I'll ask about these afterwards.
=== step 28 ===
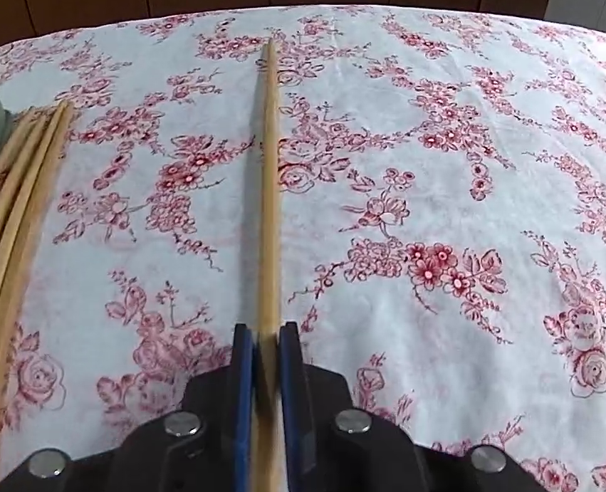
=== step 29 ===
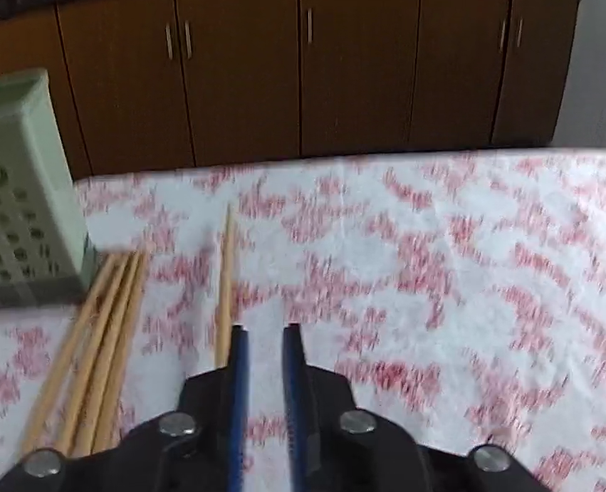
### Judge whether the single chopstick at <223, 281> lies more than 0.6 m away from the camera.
Nope

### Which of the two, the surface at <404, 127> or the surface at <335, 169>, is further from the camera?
surface at <404, 127>

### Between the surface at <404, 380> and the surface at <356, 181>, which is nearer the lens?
surface at <404, 380>

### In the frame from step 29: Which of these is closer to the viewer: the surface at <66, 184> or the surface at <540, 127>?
surface at <66, 184>

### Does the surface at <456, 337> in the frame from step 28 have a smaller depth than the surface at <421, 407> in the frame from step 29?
Yep

